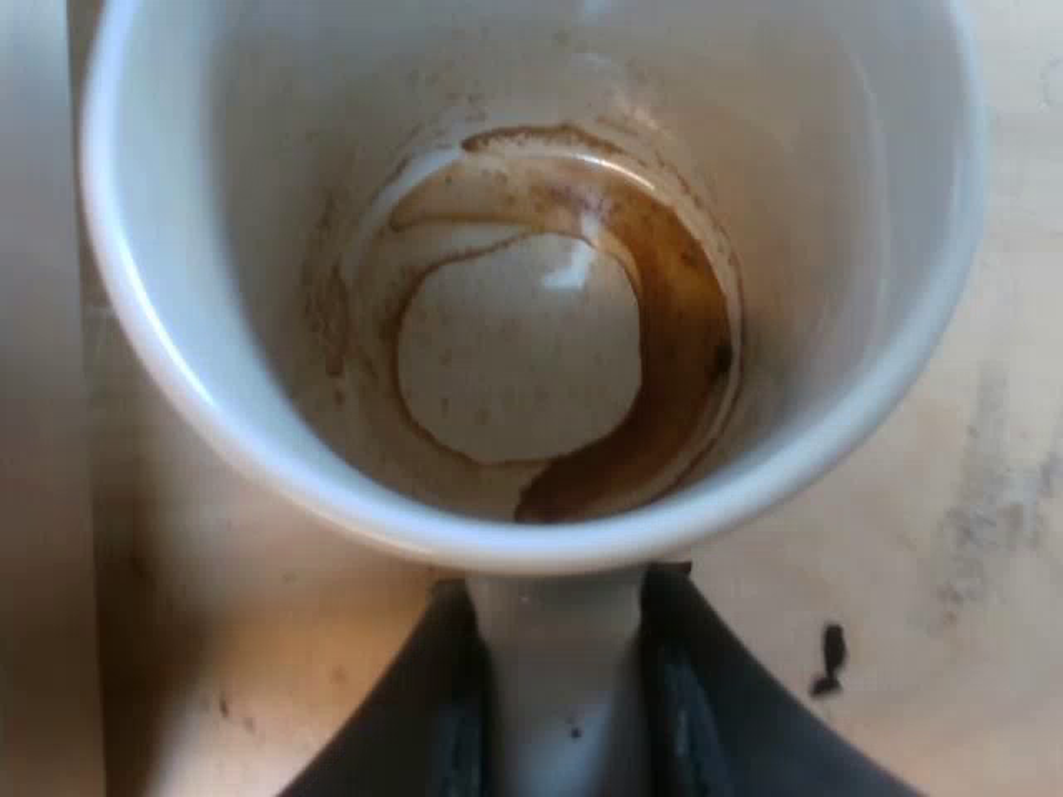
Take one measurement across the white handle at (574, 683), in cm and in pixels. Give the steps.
Actual span ≈ 1.4 cm
Endpoints: (494, 686), (639, 682)
Apparent span = √((639 - 494)² + (686 - 682)²) = 145 px
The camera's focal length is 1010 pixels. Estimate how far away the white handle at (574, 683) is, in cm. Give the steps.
Depth = focal length × actual span / apparent span = 1010 × 1.4 / 145 = 9.8 cm
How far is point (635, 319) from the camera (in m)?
0.176
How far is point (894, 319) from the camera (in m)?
0.099
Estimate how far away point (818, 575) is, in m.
0.185
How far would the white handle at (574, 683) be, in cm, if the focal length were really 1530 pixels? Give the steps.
Depth = focal length × actual span / apparent span = 1530 × 1.4 / 145 = 14.8 cm
